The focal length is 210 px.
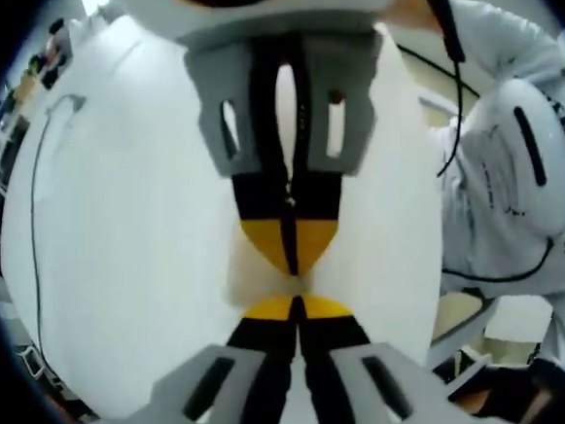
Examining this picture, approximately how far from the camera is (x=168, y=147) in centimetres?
17.8

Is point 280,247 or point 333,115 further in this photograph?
point 333,115

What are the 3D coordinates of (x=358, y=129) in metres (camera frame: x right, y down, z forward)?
(0.030, -0.033, 0.073)

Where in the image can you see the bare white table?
(127, 267)

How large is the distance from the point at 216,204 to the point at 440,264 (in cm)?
22.8

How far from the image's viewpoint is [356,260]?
160mm

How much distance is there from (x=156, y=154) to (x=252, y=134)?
154mm

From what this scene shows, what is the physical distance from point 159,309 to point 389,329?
8.10 inches

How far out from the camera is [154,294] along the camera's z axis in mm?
143

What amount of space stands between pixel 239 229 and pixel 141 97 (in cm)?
23.7

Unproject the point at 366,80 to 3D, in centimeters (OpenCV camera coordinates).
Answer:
(3.1, -5.1, 6.1)

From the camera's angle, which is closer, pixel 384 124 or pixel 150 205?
pixel 150 205

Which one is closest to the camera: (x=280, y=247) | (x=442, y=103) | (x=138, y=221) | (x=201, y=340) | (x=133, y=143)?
(x=280, y=247)

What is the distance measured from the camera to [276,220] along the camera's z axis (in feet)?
0.33

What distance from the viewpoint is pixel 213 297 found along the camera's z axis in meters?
0.15

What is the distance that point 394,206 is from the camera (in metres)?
0.17

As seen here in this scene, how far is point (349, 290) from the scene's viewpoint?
0.15 m

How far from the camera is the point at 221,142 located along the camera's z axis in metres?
0.09
